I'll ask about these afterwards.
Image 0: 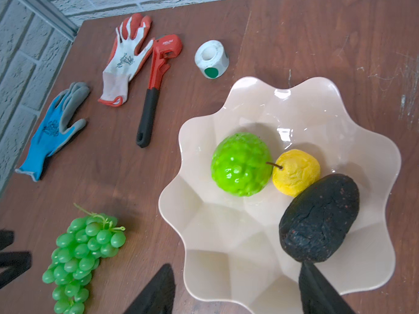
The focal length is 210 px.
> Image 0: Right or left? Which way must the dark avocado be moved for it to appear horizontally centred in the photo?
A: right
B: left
B
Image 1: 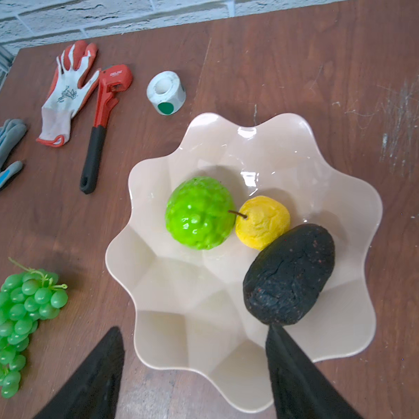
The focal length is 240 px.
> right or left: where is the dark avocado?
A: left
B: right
B
